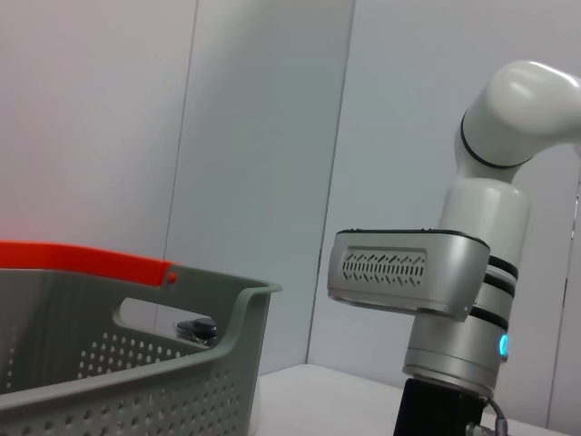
By my estimate, the spot at x=460, y=381 is 15 inches from the camera.
The estimated distance from the spot at x=460, y=381 to the spot at x=128, y=62 is 17 inches.
The z-distance from the camera to the spot at x=397, y=65 is 37 inches.
The distance between the camera and the spot at x=128, y=62 comes out to 23 inches.
Checking the spot at x=507, y=249 against the spot at x=272, y=159, the one with less depth is the spot at x=507, y=249.
The image puts the spot at x=343, y=211 at a depth of 38 inches.
